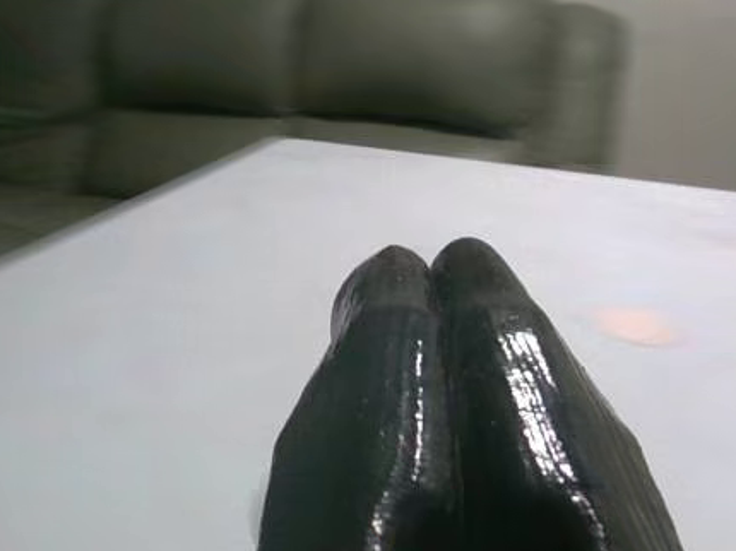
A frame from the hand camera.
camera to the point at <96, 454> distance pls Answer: about 27.1 cm
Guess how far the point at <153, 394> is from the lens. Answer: about 31.2 cm
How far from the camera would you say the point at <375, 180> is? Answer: about 83.4 cm
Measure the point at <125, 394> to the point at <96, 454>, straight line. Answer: about 4.3 cm
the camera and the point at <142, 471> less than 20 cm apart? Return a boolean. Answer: false
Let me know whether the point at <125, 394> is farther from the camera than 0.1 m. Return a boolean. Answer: true
